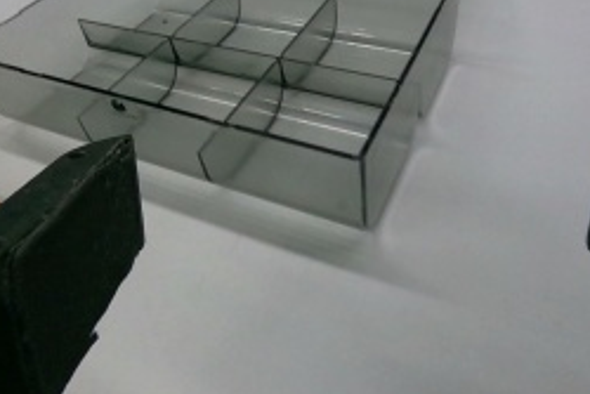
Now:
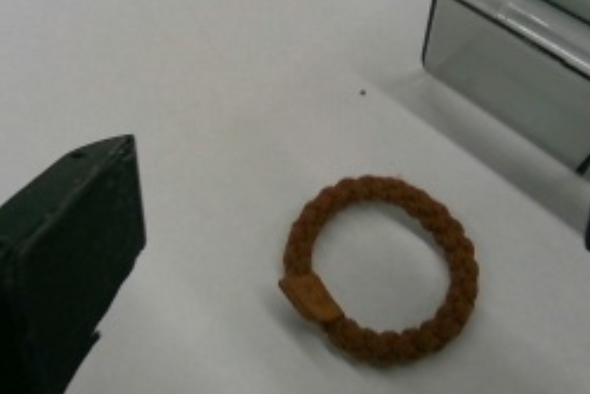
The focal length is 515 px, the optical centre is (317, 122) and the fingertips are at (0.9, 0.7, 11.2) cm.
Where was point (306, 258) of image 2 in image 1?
out of view
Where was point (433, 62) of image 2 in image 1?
[14, 114]
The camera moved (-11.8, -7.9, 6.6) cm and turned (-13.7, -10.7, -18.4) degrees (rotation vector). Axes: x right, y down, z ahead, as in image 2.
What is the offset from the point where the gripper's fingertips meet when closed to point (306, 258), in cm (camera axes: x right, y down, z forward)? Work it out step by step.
In image 1: out of view, so can't triangulate
Estimated depth ≈ 14.2 cm
Right of the camera = (x − centre x) × depth ÷ focal length = (306 − 317) × 14.2 ÷ 515 = -0.3 cm
Down from the camera = (y − centre y) × depth ÷ focal length = (258 − 122) × 14.2 ÷ 515 = 3.7 cm
From the fingertips = (right, down, depth) − fingertips = (-0.3, 3.7, 14.2) − (0.9, 0.7, 11.2) = (-1.2, 3.0, 3.0) cm
Between the fingers? no
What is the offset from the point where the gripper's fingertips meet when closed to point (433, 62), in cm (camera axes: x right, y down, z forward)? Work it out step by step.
In image 1: (14, 114)
Lens distortion: small
With the camera's turn undone = (14, 114) rotated by (13.7, 10.7, 18.4) degrees = (155, -83)
Disparity in x = 155 − 433 = -278 px
Pixels from centre = 155 − 317 = -162 px
Depth = (focal length × move right − pixels from centre × move ahead) ÷ disparity = (515 × (-11.8) − (-162) × 6.6) ÷ (-278) = (-6077 − (-1069.2)) ÷ (-278) = -5007.8 ÷ (-278) = 18.0 cm
Right of the camera = (x − centre x) × depth ÷ focal length = (433 − 317) × 18.0 ÷ 515 = 4.1 cm
Down from the camera = (y − centre y) × depth ÷ focal length = (62 − 122) × 18.0 ÷ 515 = -2.1 cm
From the fingertips = (right, down, depth) − fingertips = (4.1, -2.1, 18.0) − (0.9, 0.7, 11.2) = (3.2, -2.8, 6.8) cm
Between the fingers? no
